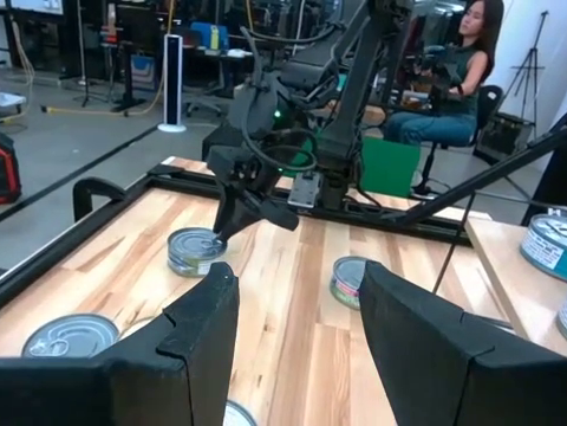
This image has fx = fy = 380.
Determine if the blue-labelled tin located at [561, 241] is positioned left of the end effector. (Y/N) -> N
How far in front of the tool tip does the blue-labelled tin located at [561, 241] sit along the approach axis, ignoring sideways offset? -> 22.9 centimeters
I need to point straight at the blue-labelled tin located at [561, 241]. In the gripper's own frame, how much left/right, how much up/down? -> 26.8 centimeters to the right; 8.7 centimeters down
